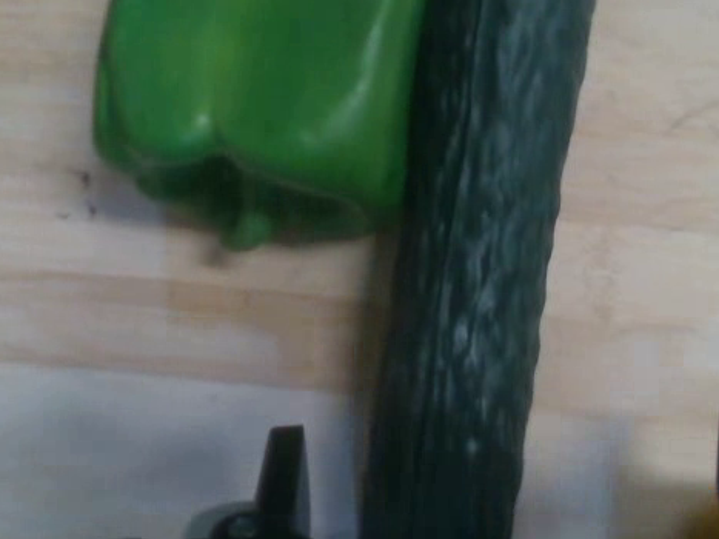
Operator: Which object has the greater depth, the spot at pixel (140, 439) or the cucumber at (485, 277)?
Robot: It's the spot at pixel (140, 439).
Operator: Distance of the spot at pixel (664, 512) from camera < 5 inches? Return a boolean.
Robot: False
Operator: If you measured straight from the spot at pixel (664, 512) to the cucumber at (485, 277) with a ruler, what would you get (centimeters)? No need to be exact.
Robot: ~8 centimeters
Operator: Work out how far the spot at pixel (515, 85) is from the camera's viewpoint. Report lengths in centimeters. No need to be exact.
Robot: 19 centimeters, roughly.
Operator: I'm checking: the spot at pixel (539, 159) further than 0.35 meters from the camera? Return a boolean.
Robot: False
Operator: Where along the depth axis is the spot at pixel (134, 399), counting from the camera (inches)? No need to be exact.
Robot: It's 9 inches away.
